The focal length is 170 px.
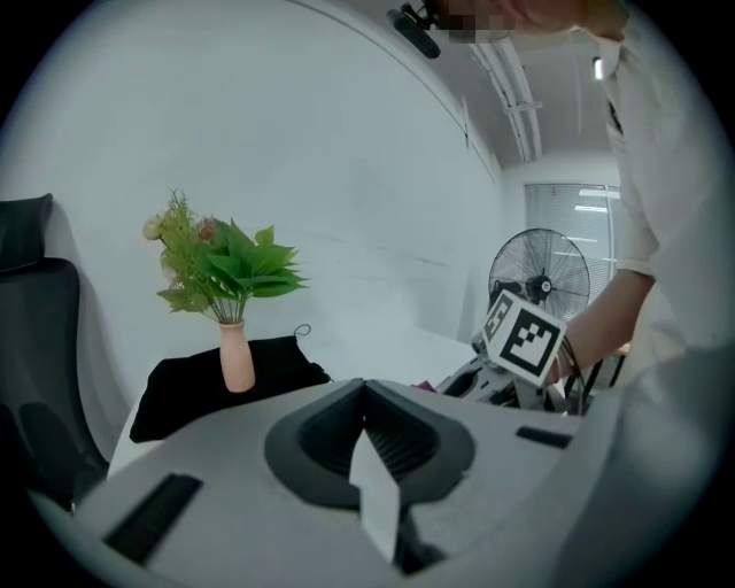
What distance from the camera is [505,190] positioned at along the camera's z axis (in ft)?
5.919

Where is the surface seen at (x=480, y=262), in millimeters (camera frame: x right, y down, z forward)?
(952, -270, 1314)

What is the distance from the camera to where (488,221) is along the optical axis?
4.527ft

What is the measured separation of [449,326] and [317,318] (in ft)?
2.974

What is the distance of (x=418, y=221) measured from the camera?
0.691 meters

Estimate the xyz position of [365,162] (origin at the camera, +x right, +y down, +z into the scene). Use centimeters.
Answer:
(-0.9, -42.8, 48.3)

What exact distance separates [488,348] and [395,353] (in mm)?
368

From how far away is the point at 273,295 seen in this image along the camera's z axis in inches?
9.06

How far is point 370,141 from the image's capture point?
47.7cm

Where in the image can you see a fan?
(539, 276)

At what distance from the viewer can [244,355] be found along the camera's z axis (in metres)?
0.253

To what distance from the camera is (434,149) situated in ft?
2.332

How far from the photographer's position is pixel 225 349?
229mm

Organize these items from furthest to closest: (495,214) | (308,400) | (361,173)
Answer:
1. (495,214)
2. (361,173)
3. (308,400)

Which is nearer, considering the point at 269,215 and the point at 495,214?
the point at 269,215

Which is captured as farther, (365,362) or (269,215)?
(365,362)

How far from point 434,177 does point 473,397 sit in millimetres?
925

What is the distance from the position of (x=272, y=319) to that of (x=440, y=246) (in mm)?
807
